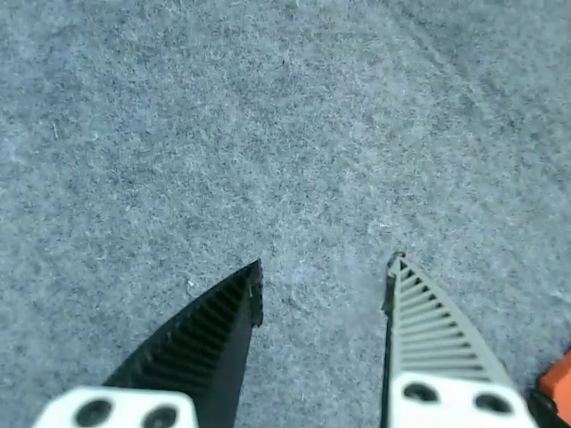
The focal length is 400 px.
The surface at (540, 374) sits 18.8 centimetres from the camera.
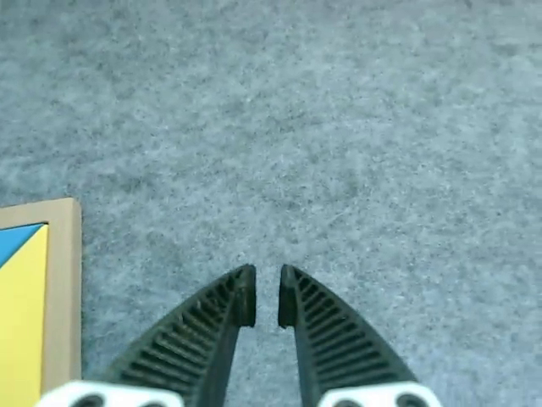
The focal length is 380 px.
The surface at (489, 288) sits 16.1 centimetres from the camera.
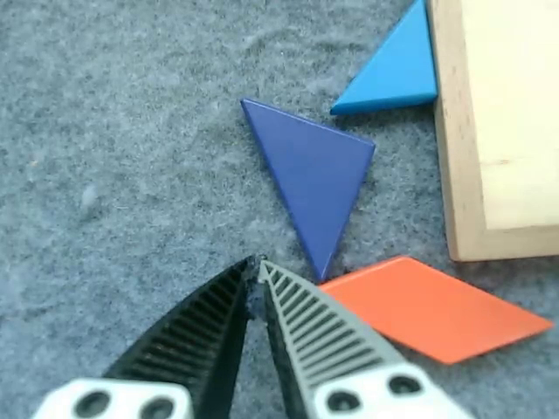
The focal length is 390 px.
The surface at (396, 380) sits 7.5 centimetres from the camera.
